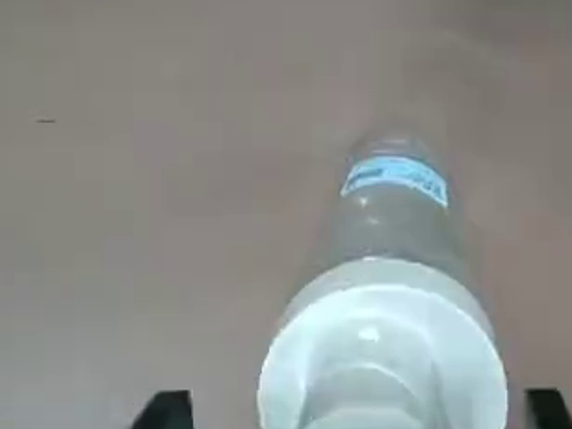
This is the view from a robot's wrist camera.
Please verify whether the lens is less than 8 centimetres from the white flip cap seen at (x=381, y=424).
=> No.
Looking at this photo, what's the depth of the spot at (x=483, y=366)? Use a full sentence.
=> Measured from the camera, the spot at (x=483, y=366) is 16.8 centimetres away.
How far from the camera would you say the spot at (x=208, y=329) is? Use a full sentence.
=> The spot at (x=208, y=329) appears at a camera distance of 42.4 centimetres.
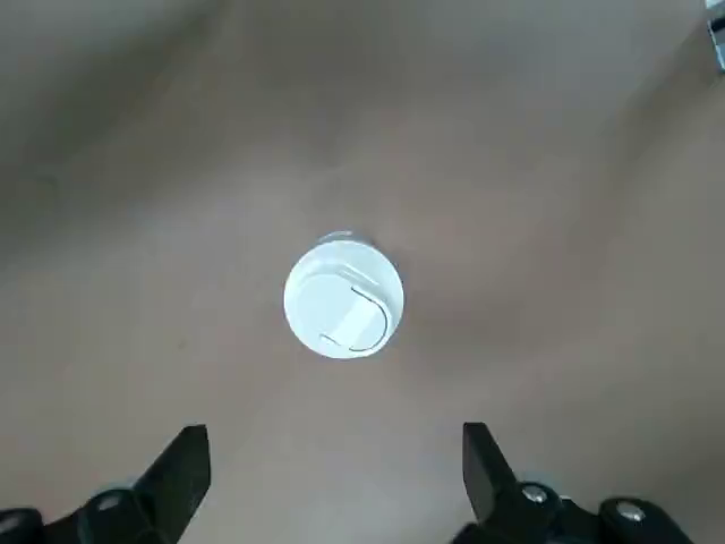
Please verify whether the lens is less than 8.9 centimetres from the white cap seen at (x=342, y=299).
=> No.
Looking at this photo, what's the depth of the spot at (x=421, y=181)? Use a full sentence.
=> Measured from the camera, the spot at (x=421, y=181) is 43.5 centimetres away.
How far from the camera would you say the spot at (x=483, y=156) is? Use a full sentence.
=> The spot at (x=483, y=156) appears at a camera distance of 43.4 centimetres.
